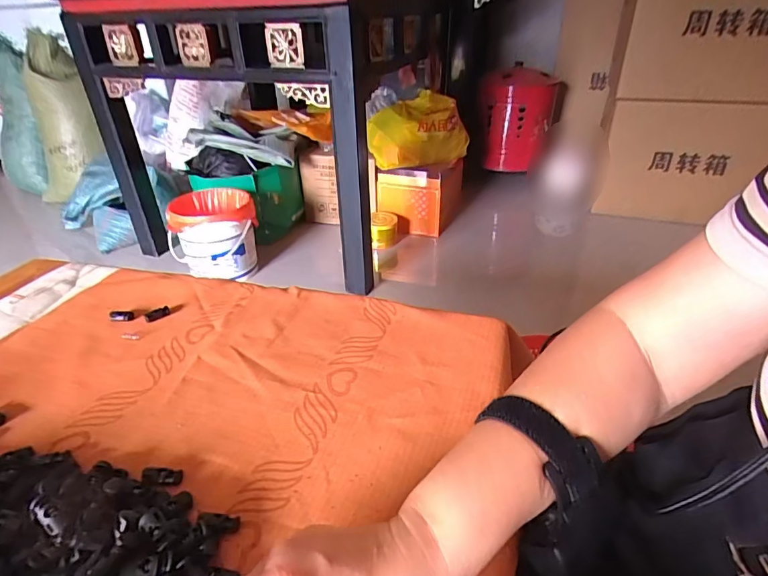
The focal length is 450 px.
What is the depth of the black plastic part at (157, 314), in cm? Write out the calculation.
Edges: (144, 318), (170, 309)
True size ≈ 3.1 cm
Size in the image = sqrt((170 - 144)^2 + (318 - 309)^2) = 28 px
Depth = focal length * true size / size in the image = 450 * 3.1 / 28 = 49.8 cm
